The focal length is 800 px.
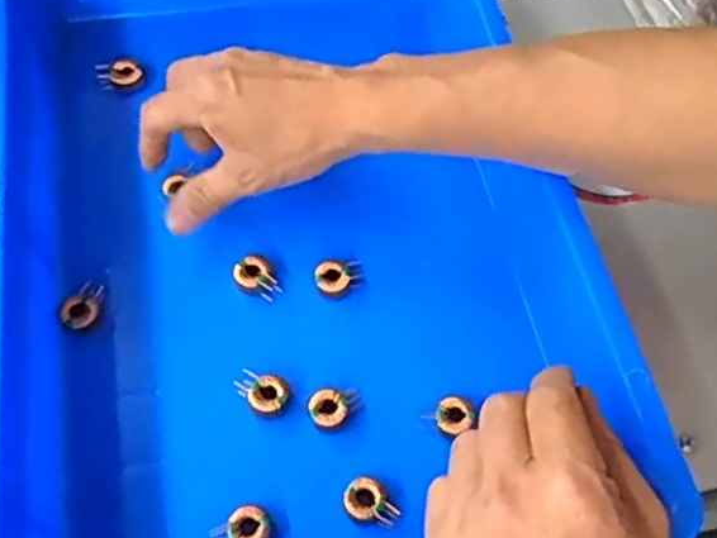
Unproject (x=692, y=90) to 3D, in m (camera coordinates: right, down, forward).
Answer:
(0.139, -0.075, 0.328)

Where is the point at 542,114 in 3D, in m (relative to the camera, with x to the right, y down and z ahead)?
(0.085, -0.071, 0.363)

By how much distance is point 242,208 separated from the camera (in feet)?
1.574

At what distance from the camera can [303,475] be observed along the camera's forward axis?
40.3cm

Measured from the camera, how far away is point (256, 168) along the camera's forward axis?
433mm

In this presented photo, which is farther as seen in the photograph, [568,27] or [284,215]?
[568,27]

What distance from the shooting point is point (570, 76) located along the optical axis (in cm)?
35.6

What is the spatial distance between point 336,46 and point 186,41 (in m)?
0.108

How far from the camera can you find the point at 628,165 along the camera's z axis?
36.1 cm

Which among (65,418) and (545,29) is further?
(545,29)

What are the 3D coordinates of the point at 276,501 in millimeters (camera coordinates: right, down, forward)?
(-40, 115, 397)

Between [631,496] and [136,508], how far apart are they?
0.234m

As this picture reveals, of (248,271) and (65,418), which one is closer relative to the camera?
(65,418)

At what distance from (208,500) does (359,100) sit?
0.211 meters

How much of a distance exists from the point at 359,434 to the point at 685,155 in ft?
0.686

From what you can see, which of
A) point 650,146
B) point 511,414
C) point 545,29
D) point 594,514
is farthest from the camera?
point 545,29

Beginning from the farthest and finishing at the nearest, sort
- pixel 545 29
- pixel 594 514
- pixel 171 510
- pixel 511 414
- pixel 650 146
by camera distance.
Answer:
1. pixel 545 29
2. pixel 171 510
3. pixel 650 146
4. pixel 511 414
5. pixel 594 514

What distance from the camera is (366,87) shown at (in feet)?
1.307

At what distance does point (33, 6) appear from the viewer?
507mm

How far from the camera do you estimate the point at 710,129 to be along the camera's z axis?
12.96 inches

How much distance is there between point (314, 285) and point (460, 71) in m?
0.148

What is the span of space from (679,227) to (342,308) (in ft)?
0.636

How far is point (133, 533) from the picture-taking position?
1.263ft
